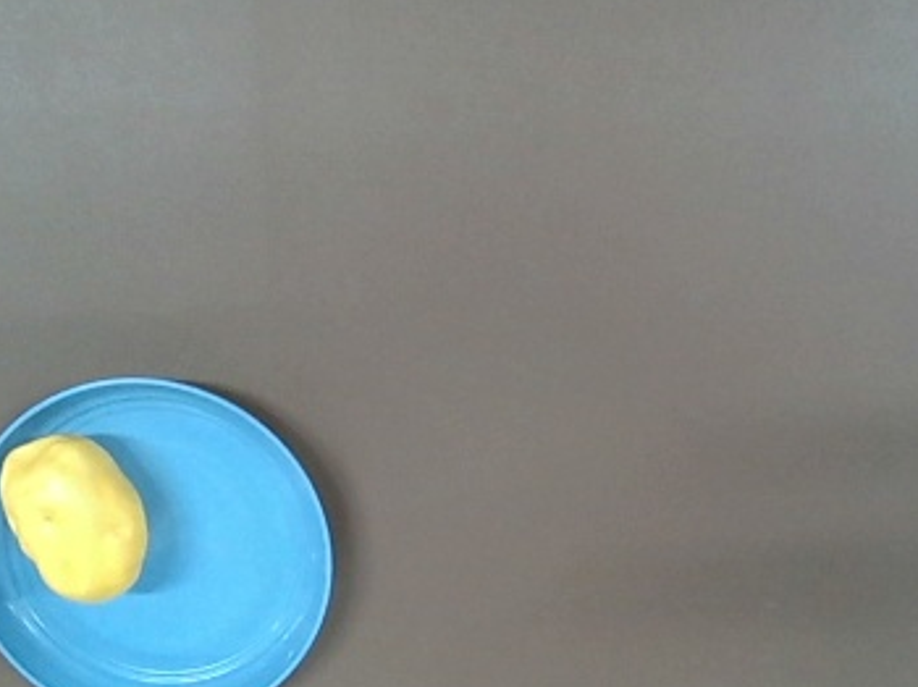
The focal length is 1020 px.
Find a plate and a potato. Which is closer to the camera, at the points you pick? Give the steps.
Plate: at (216, 567), depth ≈ 56.4 cm
Potato: at (74, 515), depth ≈ 50.6 cm
Compare the depths: 50.6 < 56.4
Closer: potato
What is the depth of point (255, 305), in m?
0.54
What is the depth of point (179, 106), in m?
0.52
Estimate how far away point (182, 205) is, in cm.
52.8
